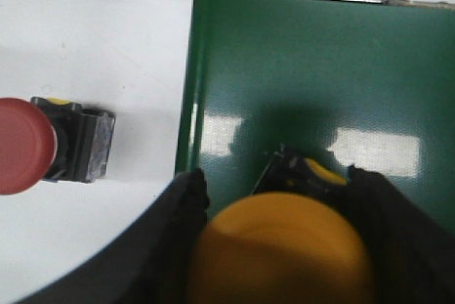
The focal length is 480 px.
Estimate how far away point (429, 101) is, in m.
0.190
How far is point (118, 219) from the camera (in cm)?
26.0
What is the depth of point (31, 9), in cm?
27.1
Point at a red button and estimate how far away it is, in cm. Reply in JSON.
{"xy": [7, 135], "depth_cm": 18.9}
